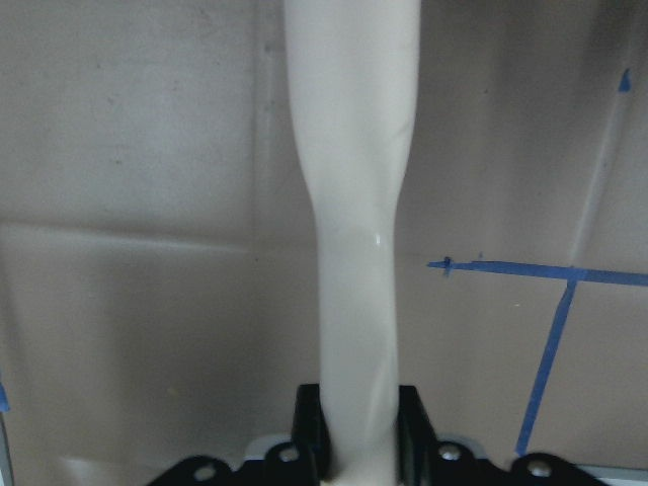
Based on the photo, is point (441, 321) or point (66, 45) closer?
point (66, 45)

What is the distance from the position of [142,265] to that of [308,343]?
0.507 ft

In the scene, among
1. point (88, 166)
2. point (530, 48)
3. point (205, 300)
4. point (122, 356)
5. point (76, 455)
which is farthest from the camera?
point (76, 455)

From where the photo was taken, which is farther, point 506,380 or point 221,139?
point 506,380

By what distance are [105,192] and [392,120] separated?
0.978 feet

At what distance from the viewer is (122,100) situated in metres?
0.343

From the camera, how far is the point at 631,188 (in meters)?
0.357

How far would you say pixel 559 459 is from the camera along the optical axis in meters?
0.105

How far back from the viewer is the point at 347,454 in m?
0.135

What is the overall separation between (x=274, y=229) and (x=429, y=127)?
14.1 centimetres

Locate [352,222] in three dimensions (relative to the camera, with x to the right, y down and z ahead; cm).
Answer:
(0.6, -0.6, 14.3)

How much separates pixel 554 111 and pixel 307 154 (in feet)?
0.848

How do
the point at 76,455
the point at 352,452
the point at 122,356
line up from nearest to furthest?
the point at 352,452
the point at 122,356
the point at 76,455

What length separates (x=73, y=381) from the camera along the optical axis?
0.444 meters

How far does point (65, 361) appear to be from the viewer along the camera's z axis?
0.436 meters

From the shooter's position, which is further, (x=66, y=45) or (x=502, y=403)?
(x=502, y=403)

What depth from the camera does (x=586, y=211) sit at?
36.6cm

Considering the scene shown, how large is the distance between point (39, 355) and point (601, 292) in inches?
19.69

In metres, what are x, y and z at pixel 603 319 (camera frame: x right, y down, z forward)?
(0.233, 0.066, 0.405)

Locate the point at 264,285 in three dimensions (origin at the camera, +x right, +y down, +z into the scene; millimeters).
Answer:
(-56, 35, 393)

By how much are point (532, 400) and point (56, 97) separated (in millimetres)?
471

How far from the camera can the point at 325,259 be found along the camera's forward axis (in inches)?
5.71

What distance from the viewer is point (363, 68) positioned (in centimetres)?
14.1
